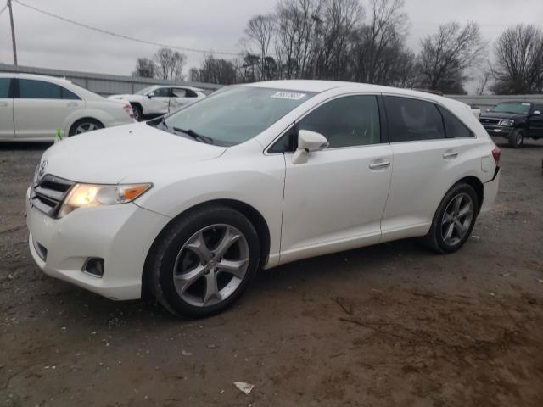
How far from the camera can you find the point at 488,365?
2.82m

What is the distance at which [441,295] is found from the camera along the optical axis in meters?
3.77

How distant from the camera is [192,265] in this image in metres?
3.00

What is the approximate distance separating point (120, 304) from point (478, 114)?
57.4 ft

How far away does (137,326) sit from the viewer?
2.96m

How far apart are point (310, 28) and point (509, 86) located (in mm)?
23442

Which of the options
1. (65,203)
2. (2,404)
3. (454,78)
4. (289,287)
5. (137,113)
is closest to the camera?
(2,404)

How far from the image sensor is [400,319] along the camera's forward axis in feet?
10.9

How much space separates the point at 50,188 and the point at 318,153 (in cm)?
183

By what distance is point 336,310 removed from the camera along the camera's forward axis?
337cm

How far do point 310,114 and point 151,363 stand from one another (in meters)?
2.04

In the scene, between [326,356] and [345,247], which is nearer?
[326,356]

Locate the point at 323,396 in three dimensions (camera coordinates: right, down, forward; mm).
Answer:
(277, 1024, 2439)

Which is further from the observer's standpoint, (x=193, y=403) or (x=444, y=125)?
(x=444, y=125)

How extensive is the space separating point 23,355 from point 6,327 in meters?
0.36

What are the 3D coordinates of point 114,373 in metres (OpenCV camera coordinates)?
(-0.85, 0.93, 2.51)

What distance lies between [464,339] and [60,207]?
273 centimetres

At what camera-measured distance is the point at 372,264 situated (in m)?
4.32

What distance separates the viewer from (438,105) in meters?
4.48

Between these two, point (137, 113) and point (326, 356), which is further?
point (137, 113)

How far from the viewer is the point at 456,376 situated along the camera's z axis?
106 inches

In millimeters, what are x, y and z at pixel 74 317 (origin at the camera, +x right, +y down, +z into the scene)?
(-1293, 748, 3014)

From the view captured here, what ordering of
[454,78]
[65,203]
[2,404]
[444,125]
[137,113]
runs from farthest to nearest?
1. [454,78]
2. [137,113]
3. [444,125]
4. [65,203]
5. [2,404]
